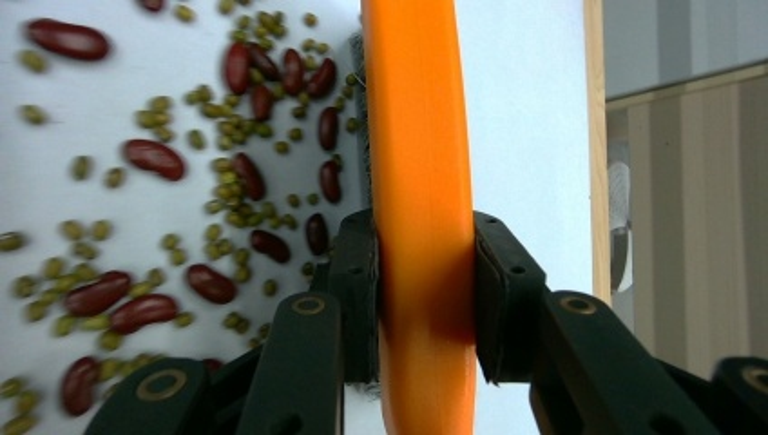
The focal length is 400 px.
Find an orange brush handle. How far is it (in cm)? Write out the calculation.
Pixel: (417, 122)
Endpoints: (375, 219), (471, 214)
Span in the image = √((471 − 375)² + (219 − 214)²) = 96 px
Real span ≈ 2.1 cm
Distance = focal length × real span ÷ span in the image = 400 × 2.1 ÷ 96 = 8.8 cm
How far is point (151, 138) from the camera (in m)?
0.11
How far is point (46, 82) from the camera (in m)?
0.09
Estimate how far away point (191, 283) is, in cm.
11.1
